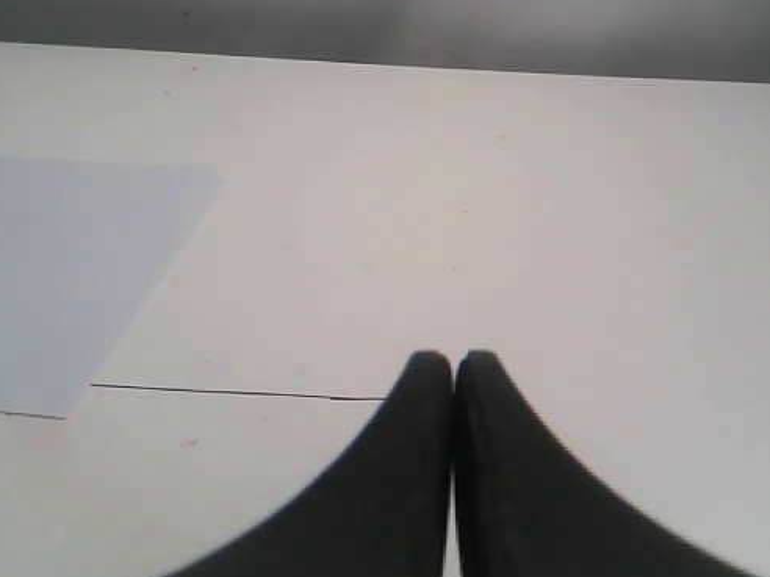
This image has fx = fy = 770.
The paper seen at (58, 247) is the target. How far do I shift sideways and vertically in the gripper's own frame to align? Left 212mm; down 87mm
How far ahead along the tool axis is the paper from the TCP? 307mm
